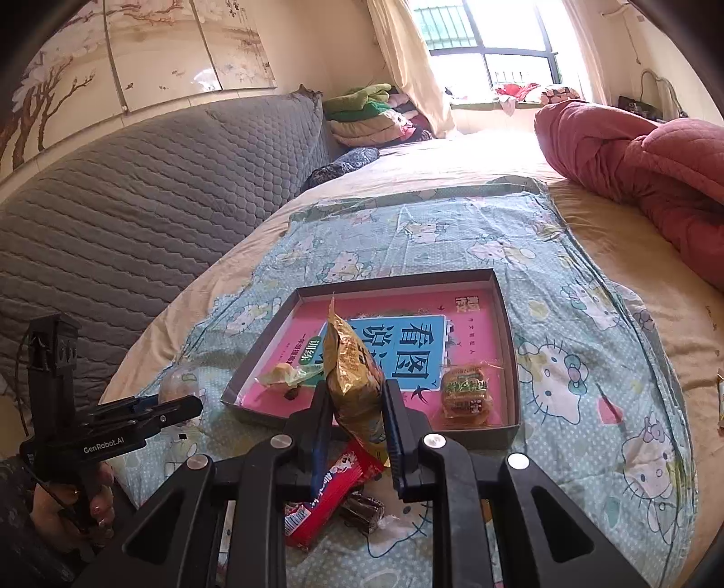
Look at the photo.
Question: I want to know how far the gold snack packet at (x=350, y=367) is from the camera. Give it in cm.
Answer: Approximately 11.2 cm.

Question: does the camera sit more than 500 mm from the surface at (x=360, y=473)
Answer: No.

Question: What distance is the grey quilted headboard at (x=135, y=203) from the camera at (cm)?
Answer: Approximately 53.1 cm.

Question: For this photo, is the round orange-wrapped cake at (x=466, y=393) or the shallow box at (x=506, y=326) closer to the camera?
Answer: The round orange-wrapped cake.

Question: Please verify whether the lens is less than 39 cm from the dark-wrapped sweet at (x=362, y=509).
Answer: Yes.

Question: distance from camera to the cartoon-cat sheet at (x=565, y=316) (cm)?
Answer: Approximately 27.0 cm.

